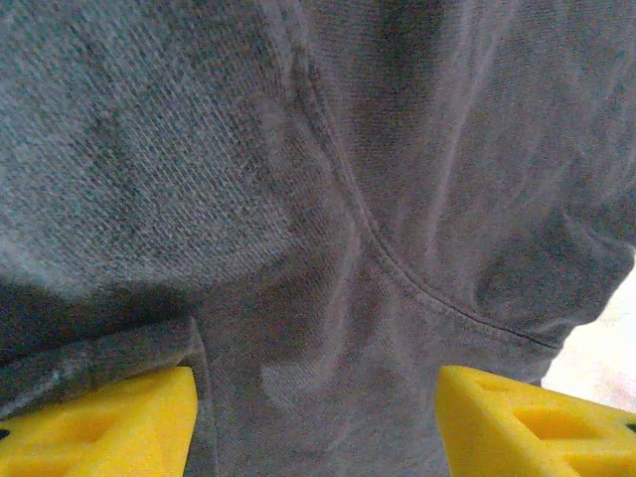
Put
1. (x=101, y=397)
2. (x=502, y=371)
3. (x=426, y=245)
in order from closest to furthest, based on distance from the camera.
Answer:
(x=101, y=397) → (x=426, y=245) → (x=502, y=371)

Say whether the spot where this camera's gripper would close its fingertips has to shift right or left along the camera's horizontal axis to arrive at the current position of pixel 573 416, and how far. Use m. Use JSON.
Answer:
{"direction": "right", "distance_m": 0.045}

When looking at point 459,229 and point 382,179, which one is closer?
point 382,179

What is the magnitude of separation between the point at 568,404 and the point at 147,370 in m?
0.082

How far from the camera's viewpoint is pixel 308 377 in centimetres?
11.5

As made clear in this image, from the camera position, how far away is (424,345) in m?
0.144

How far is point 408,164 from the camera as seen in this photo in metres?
0.107

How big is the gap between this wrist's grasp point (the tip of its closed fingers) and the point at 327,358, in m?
0.025

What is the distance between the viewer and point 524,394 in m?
0.074

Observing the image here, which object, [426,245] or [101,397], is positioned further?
[426,245]

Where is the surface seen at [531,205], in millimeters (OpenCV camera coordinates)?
(85, -13, 150)

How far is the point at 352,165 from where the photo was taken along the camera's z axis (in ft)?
0.326

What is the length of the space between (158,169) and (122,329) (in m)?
0.036

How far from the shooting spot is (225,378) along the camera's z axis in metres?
0.104

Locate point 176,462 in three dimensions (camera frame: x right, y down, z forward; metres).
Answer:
(-0.029, 0.047, 0.082)

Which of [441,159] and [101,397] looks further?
[441,159]

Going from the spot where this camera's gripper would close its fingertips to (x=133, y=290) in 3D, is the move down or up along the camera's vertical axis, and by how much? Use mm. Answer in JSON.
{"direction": "up", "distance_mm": 25}

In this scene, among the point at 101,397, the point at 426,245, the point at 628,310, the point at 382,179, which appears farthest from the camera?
the point at 628,310

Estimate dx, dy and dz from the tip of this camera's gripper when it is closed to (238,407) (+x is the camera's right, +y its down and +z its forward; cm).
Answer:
(-2.2, 1.2, 1.7)

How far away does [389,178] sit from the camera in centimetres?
10.6

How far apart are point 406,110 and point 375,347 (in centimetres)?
7.5

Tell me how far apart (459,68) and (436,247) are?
0.182 ft

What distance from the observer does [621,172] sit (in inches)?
6.62

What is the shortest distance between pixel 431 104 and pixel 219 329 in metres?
0.079

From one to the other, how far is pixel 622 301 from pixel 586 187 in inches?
4.63

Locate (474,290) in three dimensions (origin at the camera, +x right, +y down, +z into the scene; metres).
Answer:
(0.064, 0.020, 0.153)

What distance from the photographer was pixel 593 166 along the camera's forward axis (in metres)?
0.159
